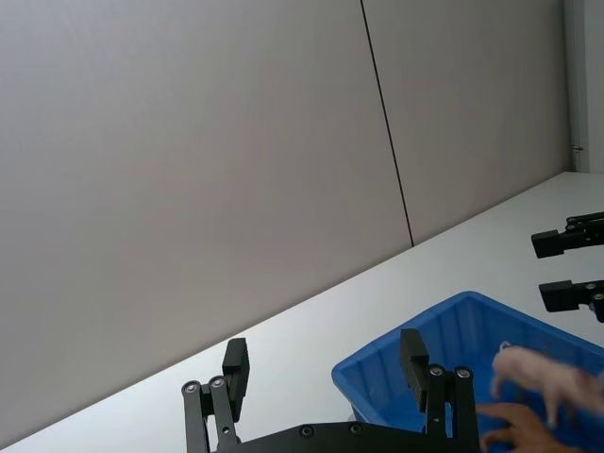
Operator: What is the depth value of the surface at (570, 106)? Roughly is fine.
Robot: Approximately 75 centimeters.
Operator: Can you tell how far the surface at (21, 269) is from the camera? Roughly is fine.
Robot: Approximately 44 centimeters.
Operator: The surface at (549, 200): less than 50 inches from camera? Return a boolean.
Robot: True
